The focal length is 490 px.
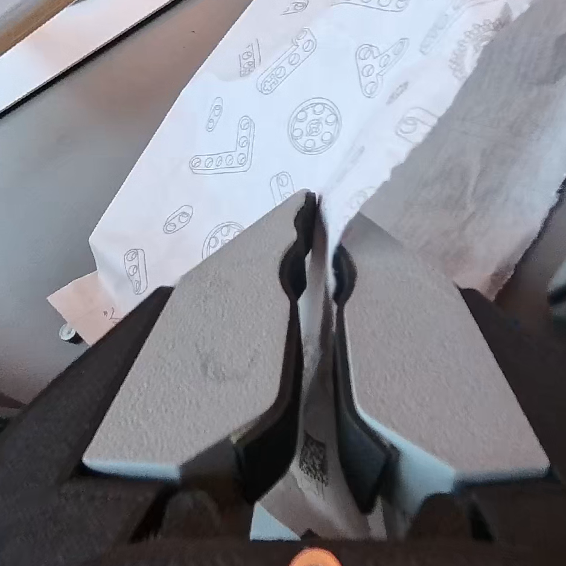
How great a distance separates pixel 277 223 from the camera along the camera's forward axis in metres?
0.114

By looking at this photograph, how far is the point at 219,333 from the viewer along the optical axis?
0.287 ft

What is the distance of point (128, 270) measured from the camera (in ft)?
0.603

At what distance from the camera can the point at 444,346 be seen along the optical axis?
8.2cm

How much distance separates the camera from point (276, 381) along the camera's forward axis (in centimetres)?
7.8

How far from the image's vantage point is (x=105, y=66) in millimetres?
258

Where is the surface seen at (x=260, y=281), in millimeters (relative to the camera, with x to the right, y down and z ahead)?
(-4, -1, 98)

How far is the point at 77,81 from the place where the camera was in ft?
0.853

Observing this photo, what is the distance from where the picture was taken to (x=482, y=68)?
0.148 metres

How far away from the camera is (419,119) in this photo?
0.109m
